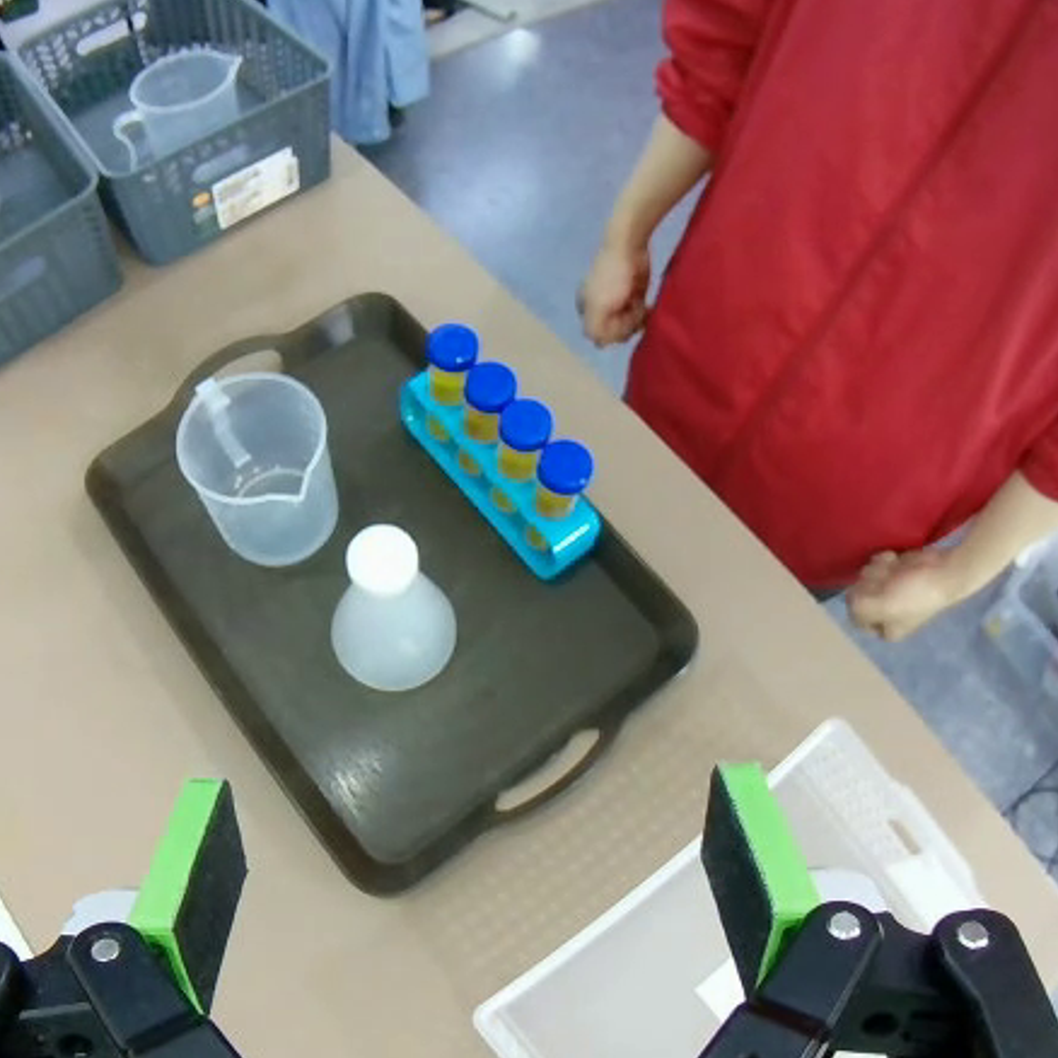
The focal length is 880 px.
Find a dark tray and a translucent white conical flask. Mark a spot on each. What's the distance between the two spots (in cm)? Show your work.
Dark tray: pixel (397, 779), depth ≈ 55.9 cm
Translucent white conical flask: pixel (392, 629), depth ≈ 52.1 cm
Difference in the image plane ≈ 10.3 cm
Depth difference = 55.9 - 52.1 = 3.8 cm
Straight-line distance = √(difference in the image plane² + depth difference²) = √(10.3² + 3.8²) = 11.0 cm
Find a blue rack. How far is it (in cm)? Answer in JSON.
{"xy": [568, 537], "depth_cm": 57.2}
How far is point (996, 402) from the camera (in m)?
0.531
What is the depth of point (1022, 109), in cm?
40.1
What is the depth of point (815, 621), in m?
0.611
